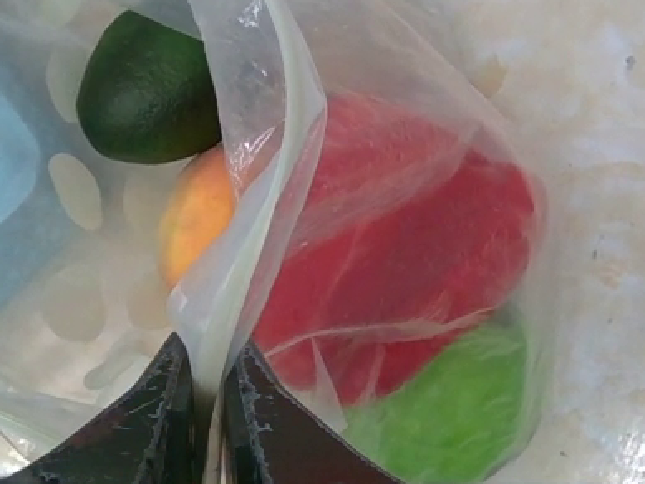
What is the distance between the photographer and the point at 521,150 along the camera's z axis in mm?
320

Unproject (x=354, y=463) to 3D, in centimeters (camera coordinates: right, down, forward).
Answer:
(0.3, 2.5, 8.3)

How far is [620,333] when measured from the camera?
11.88 inches

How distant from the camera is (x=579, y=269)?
1.012ft

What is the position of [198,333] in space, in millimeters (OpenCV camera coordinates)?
(-21, 16, 121)

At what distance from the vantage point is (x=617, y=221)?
12.17 inches

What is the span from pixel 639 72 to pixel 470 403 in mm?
157

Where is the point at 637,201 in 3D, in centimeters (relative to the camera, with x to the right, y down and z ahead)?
(12.6, -1.7, 30.9)

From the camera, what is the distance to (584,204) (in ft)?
1.024

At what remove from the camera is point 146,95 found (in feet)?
0.800

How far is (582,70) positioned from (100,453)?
0.293 meters

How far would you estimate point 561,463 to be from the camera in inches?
11.73

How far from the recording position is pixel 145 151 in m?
0.258

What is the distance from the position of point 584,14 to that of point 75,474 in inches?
12.28

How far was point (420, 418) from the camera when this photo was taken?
264 millimetres
